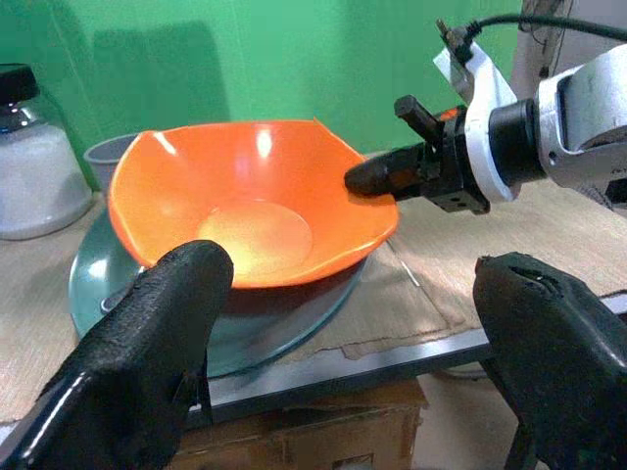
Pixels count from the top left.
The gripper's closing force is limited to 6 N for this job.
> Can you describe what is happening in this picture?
A robot arm's gripper is at the rim of a tilted orange bowl over a green plate on a table, with a jar and a grey cup nearby and a green wall behind.
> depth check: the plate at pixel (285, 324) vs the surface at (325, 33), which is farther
the surface at (325, 33)
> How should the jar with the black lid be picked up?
Grip its sides and keep it upright.
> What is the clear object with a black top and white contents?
A jar.
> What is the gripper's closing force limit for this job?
6 N
